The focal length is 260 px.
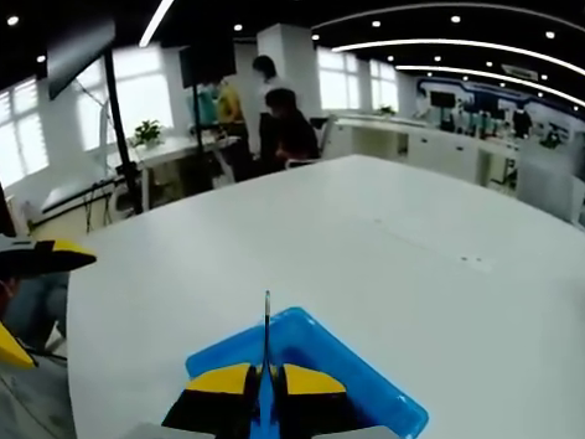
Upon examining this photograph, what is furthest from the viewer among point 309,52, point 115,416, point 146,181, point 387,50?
point 387,50

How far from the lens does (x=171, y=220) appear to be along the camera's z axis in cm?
59.7

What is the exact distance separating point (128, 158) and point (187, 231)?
50.6cm

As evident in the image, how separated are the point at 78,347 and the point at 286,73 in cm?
418.6

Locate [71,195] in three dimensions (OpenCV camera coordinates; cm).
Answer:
(-64.3, -8.7, 56.4)

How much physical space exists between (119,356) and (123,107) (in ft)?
13.789

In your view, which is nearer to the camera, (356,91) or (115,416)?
(115,416)

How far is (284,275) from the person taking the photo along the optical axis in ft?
1.252

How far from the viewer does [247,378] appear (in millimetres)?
83

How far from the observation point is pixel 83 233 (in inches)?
90.46

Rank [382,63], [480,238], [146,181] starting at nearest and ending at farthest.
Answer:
[480,238], [146,181], [382,63]

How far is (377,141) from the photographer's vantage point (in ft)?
11.093

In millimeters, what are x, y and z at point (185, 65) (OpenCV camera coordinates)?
(-769, -1196, 1615)

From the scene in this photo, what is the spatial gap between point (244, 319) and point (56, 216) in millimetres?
4529

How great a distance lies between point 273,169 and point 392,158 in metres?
2.340

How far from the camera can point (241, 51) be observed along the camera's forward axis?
13.141 feet

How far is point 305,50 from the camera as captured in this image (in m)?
3.667

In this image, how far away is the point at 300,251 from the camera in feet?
1.461

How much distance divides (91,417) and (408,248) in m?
0.524

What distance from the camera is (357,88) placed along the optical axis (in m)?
5.495

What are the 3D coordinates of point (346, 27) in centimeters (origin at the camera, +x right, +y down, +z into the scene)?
(110.0, -355.6, 383.0)

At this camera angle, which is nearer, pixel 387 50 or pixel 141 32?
pixel 141 32

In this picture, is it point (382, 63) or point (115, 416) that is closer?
point (115, 416)
